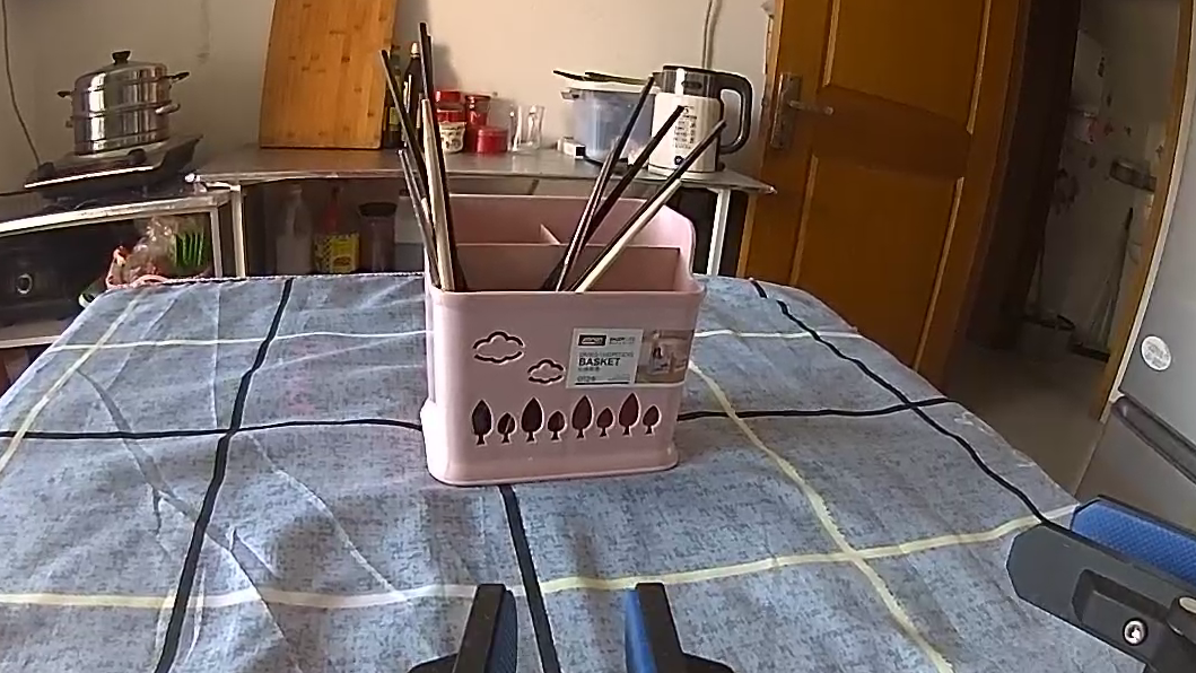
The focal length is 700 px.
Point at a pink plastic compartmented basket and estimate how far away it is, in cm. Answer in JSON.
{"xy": [543, 385], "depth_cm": 36.9}
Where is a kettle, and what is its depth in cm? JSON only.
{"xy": [695, 89], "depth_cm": 129.8}
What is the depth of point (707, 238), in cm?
159.9
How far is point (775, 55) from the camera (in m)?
1.381
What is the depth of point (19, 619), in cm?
23.5
